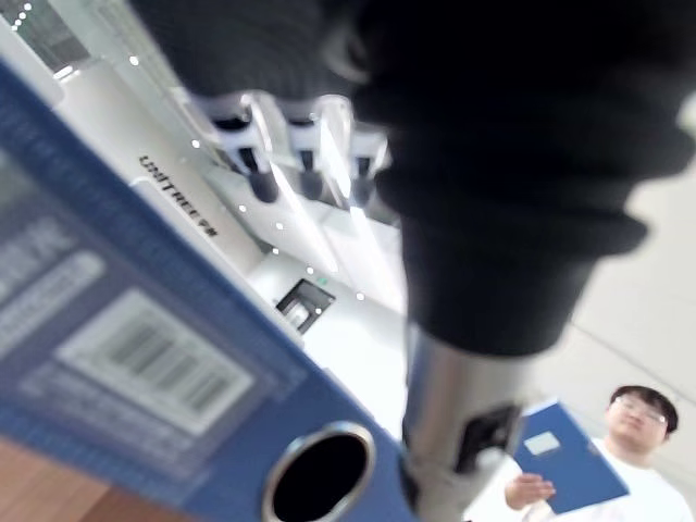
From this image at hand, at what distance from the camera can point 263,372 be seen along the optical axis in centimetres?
6.5

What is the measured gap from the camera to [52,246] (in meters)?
0.052

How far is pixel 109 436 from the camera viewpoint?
0.055 meters

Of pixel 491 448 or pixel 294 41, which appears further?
pixel 491 448

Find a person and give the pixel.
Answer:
[637,429]

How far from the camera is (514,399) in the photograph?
0.231ft

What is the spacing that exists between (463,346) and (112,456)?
0.062 m

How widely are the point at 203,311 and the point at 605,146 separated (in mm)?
67

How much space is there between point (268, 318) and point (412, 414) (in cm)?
4.1

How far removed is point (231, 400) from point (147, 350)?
18mm

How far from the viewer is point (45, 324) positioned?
0.055 m

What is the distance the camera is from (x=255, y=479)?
0.197ft

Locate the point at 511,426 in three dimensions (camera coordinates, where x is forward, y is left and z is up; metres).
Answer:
(0.078, -0.037, -0.037)

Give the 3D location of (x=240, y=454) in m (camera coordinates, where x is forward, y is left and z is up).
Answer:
(0.060, 0.021, -0.034)

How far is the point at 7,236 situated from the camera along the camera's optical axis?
0.047m

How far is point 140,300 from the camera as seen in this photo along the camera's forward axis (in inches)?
2.40

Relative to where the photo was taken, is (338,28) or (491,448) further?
(491,448)
